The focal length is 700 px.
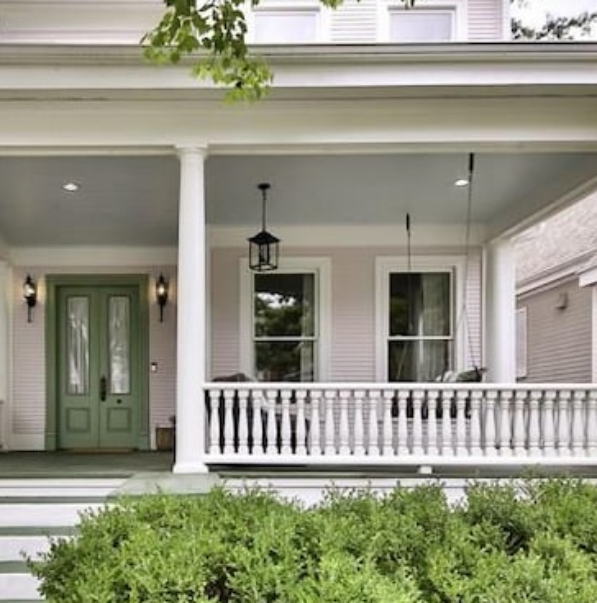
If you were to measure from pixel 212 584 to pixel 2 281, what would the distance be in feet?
24.8

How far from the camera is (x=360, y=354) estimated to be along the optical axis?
894 cm

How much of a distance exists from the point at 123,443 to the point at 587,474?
562 centimetres

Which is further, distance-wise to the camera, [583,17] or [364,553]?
[583,17]

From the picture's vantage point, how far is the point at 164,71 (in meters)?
5.20

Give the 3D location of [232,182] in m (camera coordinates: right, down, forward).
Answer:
(-0.69, -1.20, 7.22)

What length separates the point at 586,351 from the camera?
1171 cm

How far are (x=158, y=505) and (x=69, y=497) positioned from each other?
8.09 feet

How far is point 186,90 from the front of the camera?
5.29 meters

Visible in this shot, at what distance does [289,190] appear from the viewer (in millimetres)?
7568

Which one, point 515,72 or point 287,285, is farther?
point 287,285

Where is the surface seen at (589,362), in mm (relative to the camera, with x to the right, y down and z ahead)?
(4509, 988, 11549)

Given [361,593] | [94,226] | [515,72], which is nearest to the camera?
[361,593]

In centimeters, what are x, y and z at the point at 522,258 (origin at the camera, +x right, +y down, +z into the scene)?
(433, -82, 1445)

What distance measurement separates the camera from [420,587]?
270cm

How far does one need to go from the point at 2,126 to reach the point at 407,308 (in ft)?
17.9

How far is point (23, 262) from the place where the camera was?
30.1 feet

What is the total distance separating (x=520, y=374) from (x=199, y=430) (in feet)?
31.8

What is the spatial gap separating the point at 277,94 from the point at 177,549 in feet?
12.5

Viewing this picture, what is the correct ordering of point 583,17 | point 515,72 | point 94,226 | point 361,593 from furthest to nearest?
point 583,17 > point 94,226 > point 515,72 > point 361,593

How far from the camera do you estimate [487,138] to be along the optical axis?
583 centimetres

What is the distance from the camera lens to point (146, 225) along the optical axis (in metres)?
8.41

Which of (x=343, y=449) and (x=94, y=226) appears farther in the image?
(x=94, y=226)
